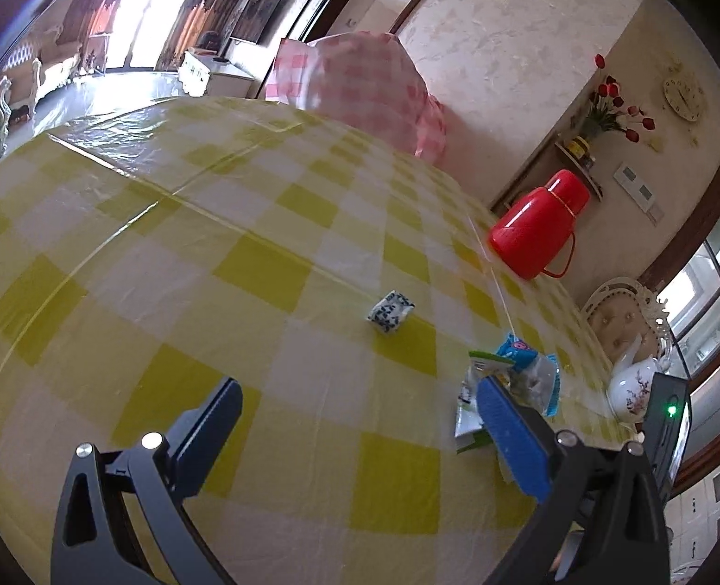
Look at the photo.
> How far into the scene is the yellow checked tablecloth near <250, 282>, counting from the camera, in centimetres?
17.2 centimetres
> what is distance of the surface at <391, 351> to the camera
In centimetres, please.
19.5 centimetres
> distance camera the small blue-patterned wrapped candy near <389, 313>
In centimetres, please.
19.9 centimetres
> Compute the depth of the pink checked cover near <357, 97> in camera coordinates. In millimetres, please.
847 millimetres
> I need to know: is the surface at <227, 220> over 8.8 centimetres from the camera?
yes
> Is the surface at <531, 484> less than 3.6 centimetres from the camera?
no
